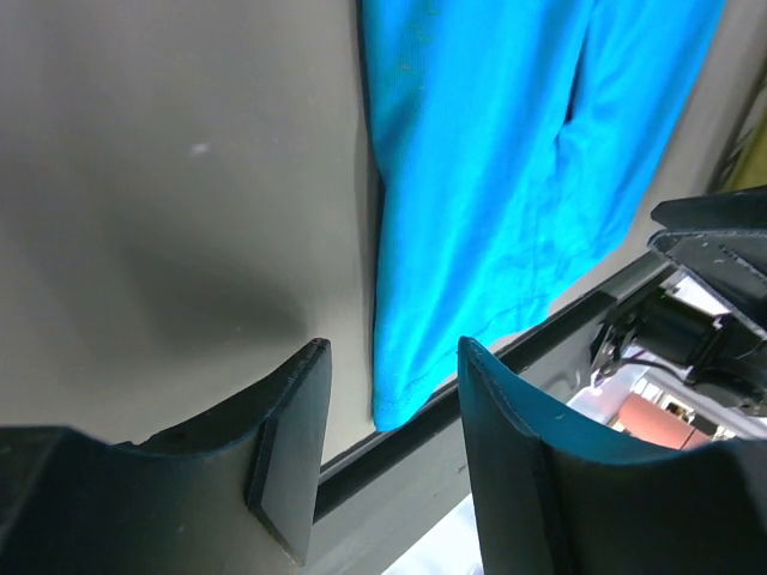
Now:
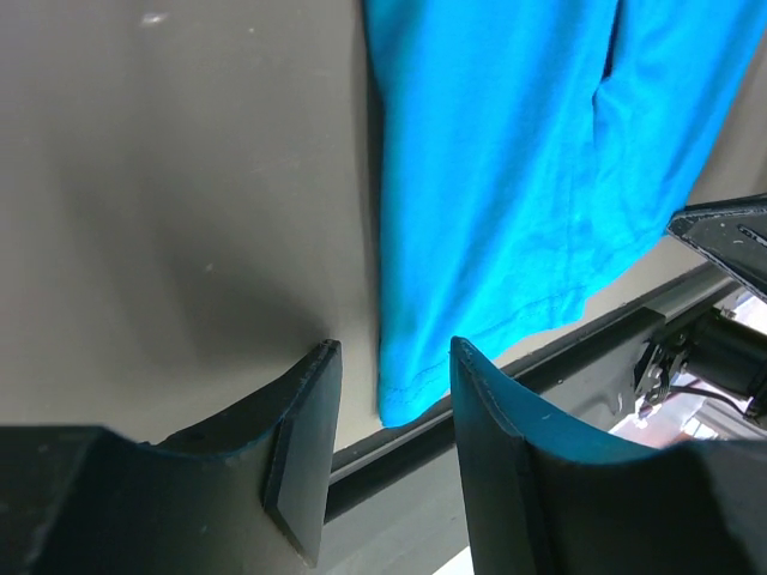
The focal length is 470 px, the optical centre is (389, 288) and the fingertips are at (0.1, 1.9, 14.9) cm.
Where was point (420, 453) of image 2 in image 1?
[408, 442]
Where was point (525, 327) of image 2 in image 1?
[496, 332]
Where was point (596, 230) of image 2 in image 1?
[557, 245]
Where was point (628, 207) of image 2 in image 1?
[584, 219]
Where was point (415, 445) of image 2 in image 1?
[403, 435]
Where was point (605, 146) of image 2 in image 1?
[566, 177]
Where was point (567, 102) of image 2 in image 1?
[534, 149]
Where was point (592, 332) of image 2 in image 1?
[553, 318]
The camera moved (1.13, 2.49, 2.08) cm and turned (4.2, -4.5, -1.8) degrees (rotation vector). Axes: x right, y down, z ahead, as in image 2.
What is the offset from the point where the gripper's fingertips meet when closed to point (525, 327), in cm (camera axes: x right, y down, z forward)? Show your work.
In image 1: (496, 332)
Lens distortion: small
With the camera's turn undone = (496, 332) rotated by (-4.2, 4.5, 1.8) degrees = (535, 372)
Shift in y = 372 - 327 = 45 px
Pixels from centre = 372 - 288 = 84 px
Depth = (focal length × move down - pixels from centre × move ahead) / shift = (470 × 2.49 - 84 × 2.08) / 45 = (1170.3 - 174.72) / 45 = 995.58 / 45 = 22.1 cm
Right of the camera = (x - centre x) × depth / focal length = (525 - 389) × 22.1 / 470 = 6.4 cm
Down from the camera = (y - centre y) × depth / focal length = (327 - 288) × 22.1 / 470 = 1.8 cm
Offset = (right, down, depth) - fingertips = (6.4, 1.8, 22.1) - (0.1, 1.9, 14.9) = (6.3, -0.1, 7.2) cm
Between the fingers? no
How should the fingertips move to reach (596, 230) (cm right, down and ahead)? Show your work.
In image 1: (557, 245)
Lens distortion: small
With the camera's turn undone = (557, 245) rotated by (-4.2, 4.5, 1.8) degrees = (600, 285)
Shift in y = 285 - 230 = 55 px
Pixels from centre = 285 - 288 = -3 px
Depth = (focal length × move down - pixels from centre × move ahead) / shift = (470 × 2.49 - (-3) × 2.08) / 55 = (1170.3 - (-6.24)) / 55 = 1176.54 / 55 = 21.4 cm
Right of the camera = (x - centre x) × depth / focal length = (596 - 389) × 21.4 / 470 = 9.4 cm
Down from the camera = (y - centre y) × depth / focal length = (230 - 288) × 21.4 / 470 = -2.6 cm
Offset = (right, down, depth) - fingertips = (9.4, -2.6, 21.4) - (0.1, 1.9, 14.9) = (9.3, -4.5, 6.5) cm
Between the fingers? no
